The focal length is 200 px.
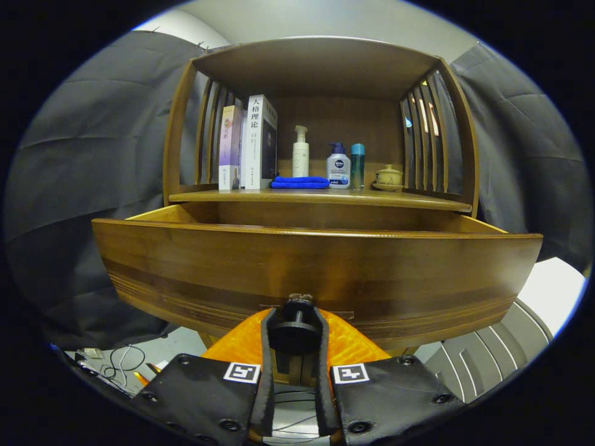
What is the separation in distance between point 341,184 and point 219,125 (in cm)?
38.8

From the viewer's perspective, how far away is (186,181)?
0.809 metres

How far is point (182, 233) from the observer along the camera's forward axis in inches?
5.61

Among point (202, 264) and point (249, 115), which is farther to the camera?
point (249, 115)

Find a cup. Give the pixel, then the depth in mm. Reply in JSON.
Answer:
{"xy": [389, 176], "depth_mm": 485}

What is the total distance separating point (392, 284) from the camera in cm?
13.1

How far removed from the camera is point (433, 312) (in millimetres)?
132

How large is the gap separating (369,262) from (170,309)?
0.669ft

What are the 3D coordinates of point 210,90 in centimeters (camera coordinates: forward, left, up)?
(37.3, 22.2, 39.0)

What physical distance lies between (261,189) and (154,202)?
0.673 meters

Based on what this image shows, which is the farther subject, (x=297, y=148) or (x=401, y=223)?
(x=297, y=148)

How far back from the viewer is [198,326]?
0.548 feet

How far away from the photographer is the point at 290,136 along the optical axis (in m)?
0.601

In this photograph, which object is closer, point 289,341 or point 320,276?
point 289,341

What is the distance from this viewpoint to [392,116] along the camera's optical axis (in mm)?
534

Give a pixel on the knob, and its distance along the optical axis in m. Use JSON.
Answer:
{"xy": [295, 331], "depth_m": 0.099}

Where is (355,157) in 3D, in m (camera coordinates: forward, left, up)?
(0.495, -0.151, 0.199)

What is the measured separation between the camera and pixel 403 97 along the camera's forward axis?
46.5 centimetres

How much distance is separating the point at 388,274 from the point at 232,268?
0.115 metres
